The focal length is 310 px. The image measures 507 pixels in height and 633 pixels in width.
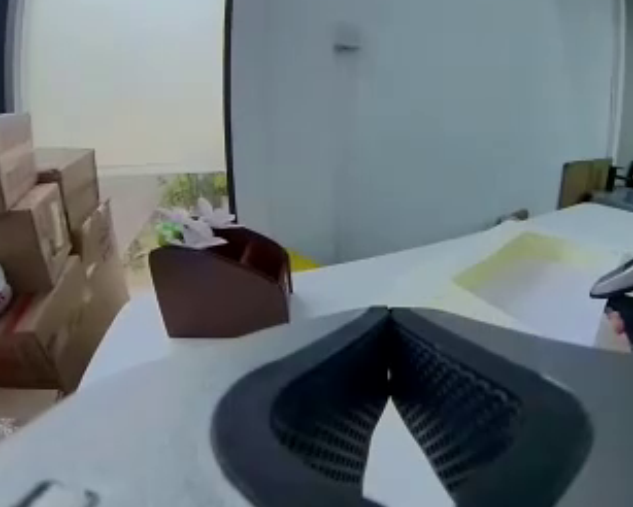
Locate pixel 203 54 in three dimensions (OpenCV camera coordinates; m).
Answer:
(-0.472, -0.727, 1.027)

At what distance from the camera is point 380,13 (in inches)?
32.01

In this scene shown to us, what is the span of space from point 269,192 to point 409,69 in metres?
0.660

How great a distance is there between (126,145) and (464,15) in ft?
4.750

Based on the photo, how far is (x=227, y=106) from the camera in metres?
0.891

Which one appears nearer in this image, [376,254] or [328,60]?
[328,60]

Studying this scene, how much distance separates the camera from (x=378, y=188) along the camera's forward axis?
3.647 ft

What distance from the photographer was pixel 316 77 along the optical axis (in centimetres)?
87.8

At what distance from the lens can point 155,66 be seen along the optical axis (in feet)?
3.325

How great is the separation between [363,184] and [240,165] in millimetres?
434

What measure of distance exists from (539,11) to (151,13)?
172.5 cm

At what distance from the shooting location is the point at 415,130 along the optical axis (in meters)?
1.042

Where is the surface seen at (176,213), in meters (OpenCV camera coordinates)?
(-0.175, -0.043, 0.385)

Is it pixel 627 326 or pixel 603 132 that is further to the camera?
pixel 603 132

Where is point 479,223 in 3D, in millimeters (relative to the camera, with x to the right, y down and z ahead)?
(755, -111, 1333)

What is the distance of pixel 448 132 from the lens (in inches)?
42.56

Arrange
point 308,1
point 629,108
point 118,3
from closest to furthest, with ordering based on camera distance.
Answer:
point 308,1 < point 118,3 < point 629,108

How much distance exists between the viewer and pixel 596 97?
1232 millimetres

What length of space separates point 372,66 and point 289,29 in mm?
304

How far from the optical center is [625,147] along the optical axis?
1.746 metres

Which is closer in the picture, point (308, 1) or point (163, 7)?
point (308, 1)

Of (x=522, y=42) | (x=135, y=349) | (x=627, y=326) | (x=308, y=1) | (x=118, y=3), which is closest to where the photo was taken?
(x=627, y=326)

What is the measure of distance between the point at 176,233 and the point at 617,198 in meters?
2.203
